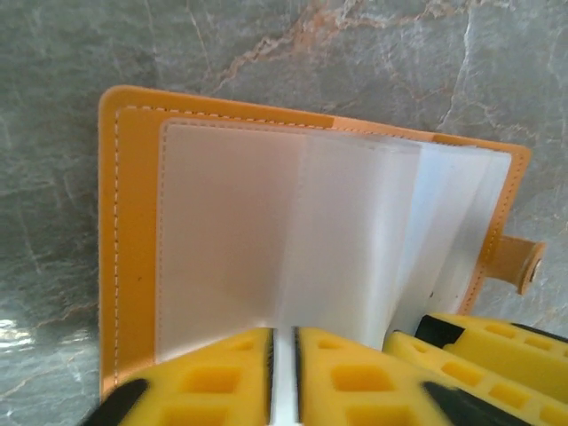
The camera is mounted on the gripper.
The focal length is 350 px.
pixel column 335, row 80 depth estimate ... 10 centimetres
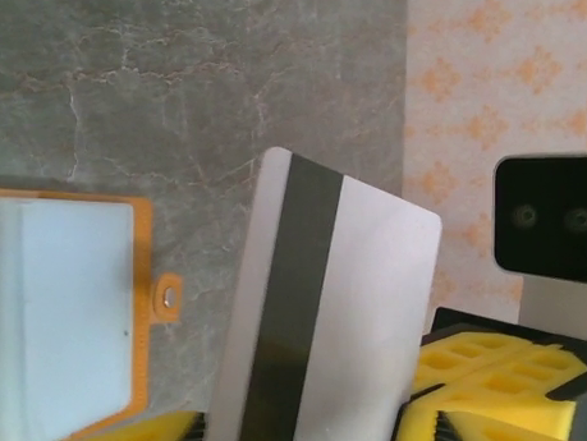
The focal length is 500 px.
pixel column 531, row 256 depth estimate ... 16 centimetres
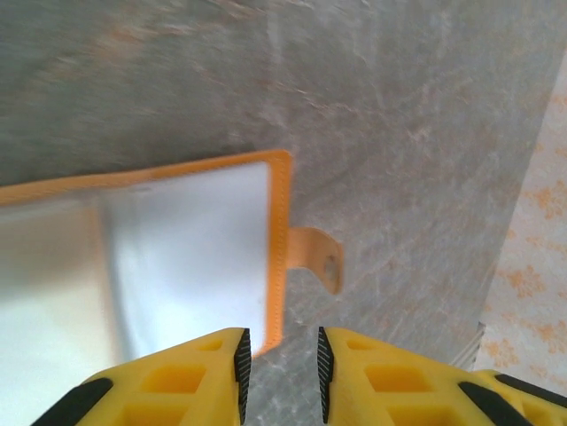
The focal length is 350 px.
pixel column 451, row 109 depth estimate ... 27 centimetres
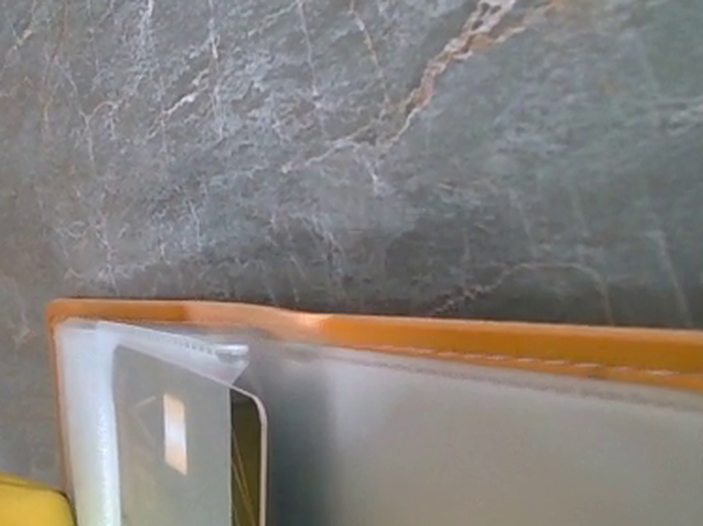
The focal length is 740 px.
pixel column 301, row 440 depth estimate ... 10 centimetres
